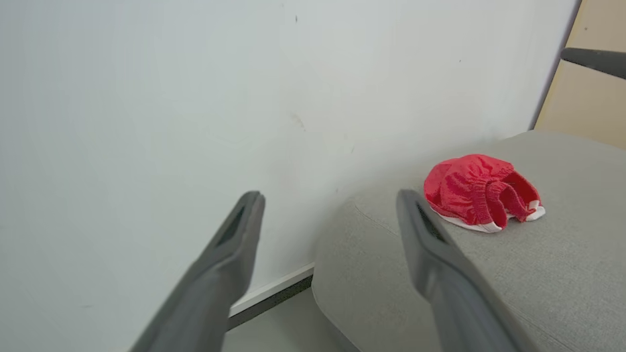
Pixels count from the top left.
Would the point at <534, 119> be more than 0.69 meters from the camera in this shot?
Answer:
Yes.
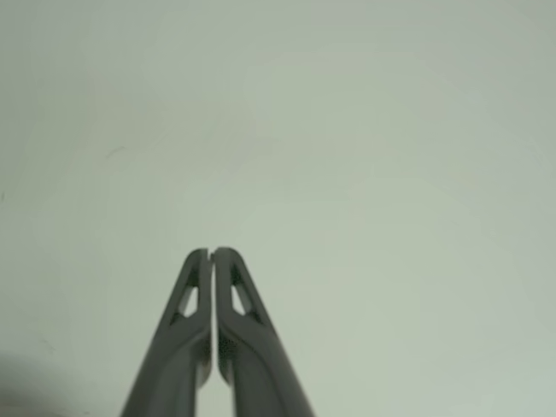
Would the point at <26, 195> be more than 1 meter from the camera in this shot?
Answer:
No.
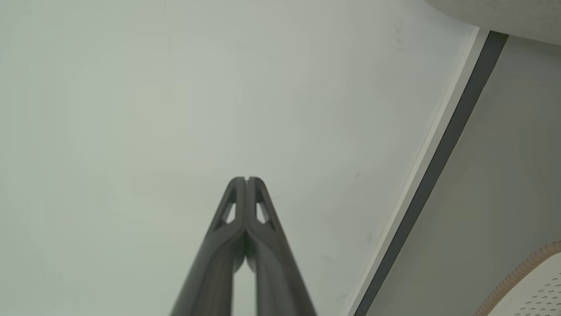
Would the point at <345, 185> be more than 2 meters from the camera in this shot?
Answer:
No.
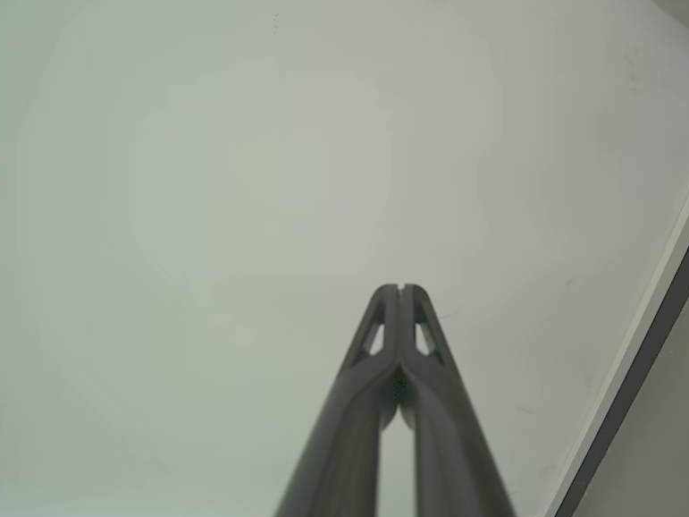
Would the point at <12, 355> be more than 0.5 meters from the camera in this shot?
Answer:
Yes.
